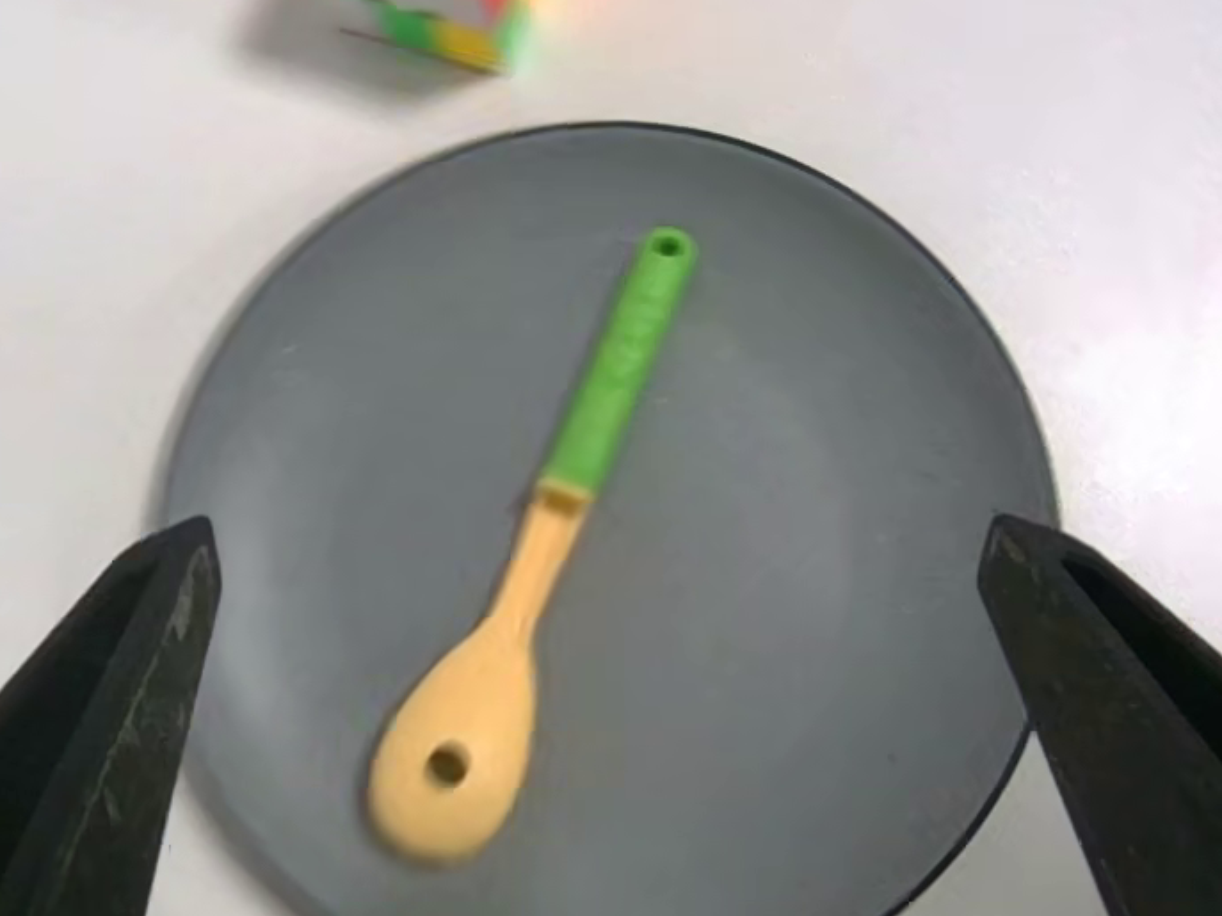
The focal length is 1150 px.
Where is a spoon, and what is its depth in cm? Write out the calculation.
Position in the image: (459, 737)
Opposite edges: (416, 859), (638, 247)
Apparent size = sqrt((638 - 416)^2 + (859 - 247)^2) = 651 px
Real size: about 17.3 cm
Depth = focal length * real size / apparent size = 1150 * 17.3 / 651 = 30.6 cm
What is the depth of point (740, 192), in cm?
30.5
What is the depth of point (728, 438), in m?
0.307
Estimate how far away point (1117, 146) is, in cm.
30.8
